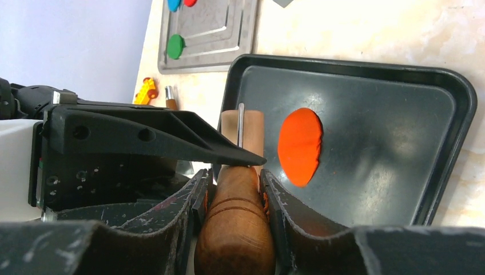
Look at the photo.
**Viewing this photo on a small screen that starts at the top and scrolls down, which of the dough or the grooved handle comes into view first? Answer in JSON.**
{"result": "the dough"}

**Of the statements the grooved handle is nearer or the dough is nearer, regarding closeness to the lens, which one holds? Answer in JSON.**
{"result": "the grooved handle is nearer"}

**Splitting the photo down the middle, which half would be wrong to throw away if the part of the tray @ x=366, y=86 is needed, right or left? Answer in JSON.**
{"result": "right"}

